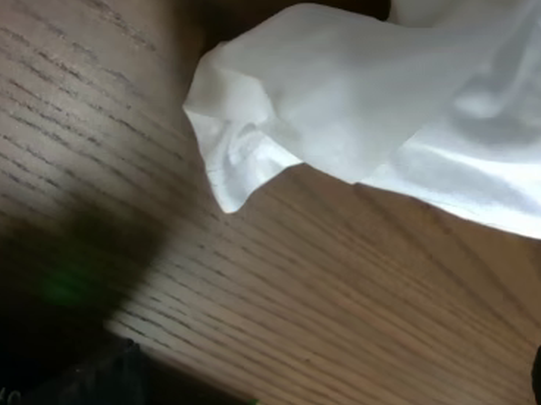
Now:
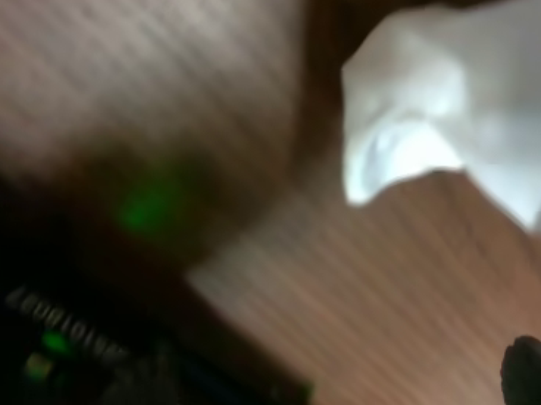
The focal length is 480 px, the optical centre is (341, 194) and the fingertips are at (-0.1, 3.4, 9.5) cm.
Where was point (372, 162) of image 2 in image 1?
[231, 174]
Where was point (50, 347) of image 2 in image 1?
out of view
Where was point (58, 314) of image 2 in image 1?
out of view
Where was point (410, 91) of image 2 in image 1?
[236, 109]
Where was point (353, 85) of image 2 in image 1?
[195, 118]
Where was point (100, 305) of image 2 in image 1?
[33, 373]
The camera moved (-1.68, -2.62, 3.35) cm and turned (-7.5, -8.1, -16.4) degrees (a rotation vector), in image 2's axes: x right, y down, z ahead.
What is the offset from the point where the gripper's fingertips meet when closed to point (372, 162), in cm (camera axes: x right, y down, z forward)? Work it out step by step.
In image 1: (231, 174)
Lens distortion: small
Corrected for the turn = (231, 174) rotated by (7.5, 8.1, 16.4) degrees = (317, 91)
Disparity in y = 91 - 162 = -71 px
Pixels from centre = 91 - 194 = -103 px
Depth = (focal length * move down - pixels from centre * move ahead) / disparity = (480 * (-2.62) - (-103) * 3.35) / (-71) = (-1257.6 - (-345.05)) / (-71) = -912.55 / (-71) = 12.9 cm
Right of the camera = (x - centre x) * depth / focal length = (372 - 341) * 12.9 / 480 = 0.8 cm
Down from the camera = (y - centre y) * depth / focal length = (162 - 194) * 12.9 / 480 = -0.9 cm
Offset = (right, down, depth) - fingertips = (0.8, -0.9, 12.9) - (-0.1, 3.4, 9.5) = (0.9, -4.3, 3.4) cm
Would the fingertips close on that exact spot? no
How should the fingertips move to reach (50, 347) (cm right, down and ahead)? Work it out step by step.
In image 1: out of view, so can't triangulate
Depth by eye ≈ 14.4 cm
Right of the camera = (x - centre x) * depth / focal length = (50 - 341) * 14.4 / 480 = -8.7 cm
Down from the camera = (y - centre y) * depth / focal length = (347 - 194) * 14.4 / 480 = 4.6 cm
Offset = (right, down, depth) - fingertips = (-8.7, 4.6, 14.4) - (-0.1, 3.4, 9.5) = (-8.6, 1.2, 4.9) cm
Would the fingertips close on that exact spot? no
